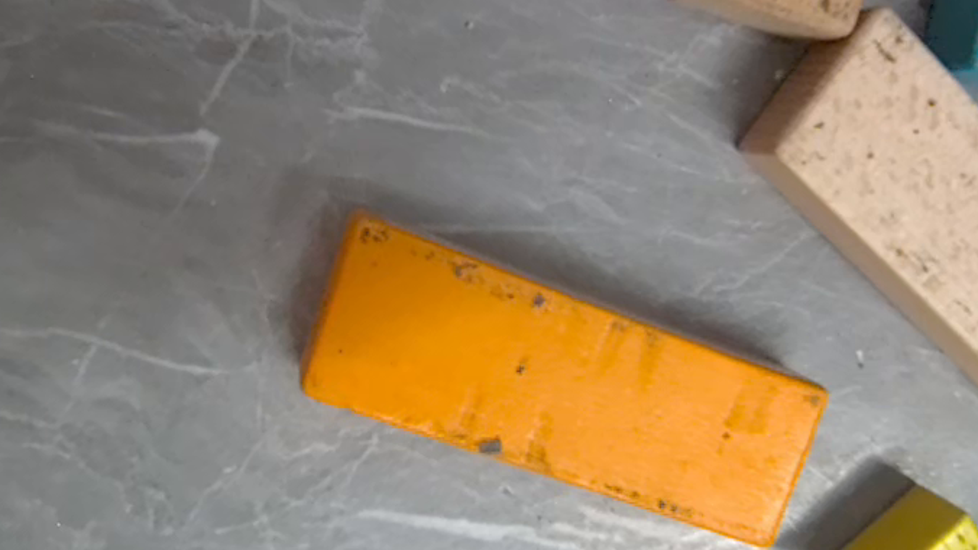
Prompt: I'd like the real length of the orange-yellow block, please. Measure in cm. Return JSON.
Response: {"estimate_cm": 8.6}

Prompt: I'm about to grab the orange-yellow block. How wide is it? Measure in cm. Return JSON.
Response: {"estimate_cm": 2.7}

